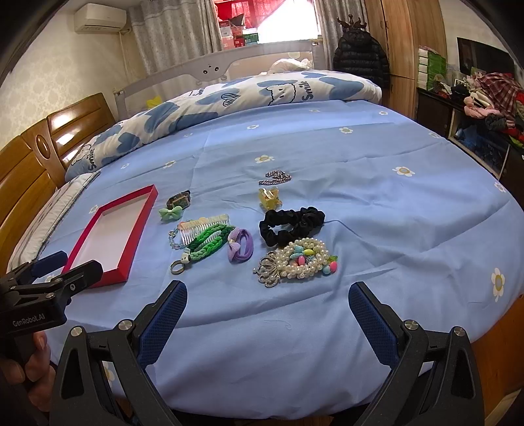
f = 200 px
**Question:** Across the image, toward the red shallow box at column 110, row 238, which way does the comb need to go? Left or right?
A) left B) right
**Answer:** A

**Question:** In the camera view, which way is the comb from the black scrunchie: left or right?
A) left B) right
**Answer:** A

